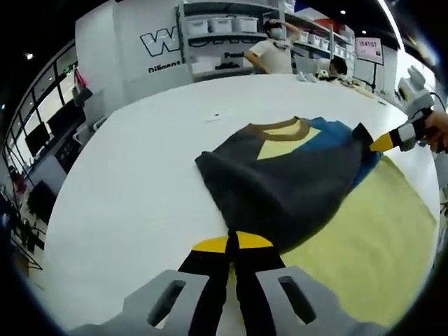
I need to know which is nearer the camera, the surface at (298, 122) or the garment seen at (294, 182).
The garment seen at (294, 182) is closer to the camera.
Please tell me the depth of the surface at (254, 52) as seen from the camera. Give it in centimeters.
Somewhere near 122.0 centimeters.
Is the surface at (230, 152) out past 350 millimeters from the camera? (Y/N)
N
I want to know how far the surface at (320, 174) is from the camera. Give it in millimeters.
Roughly 161 millimeters from the viewpoint.
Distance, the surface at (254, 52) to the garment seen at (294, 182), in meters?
Straight line: 1.666 meters.
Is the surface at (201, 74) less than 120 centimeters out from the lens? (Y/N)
N
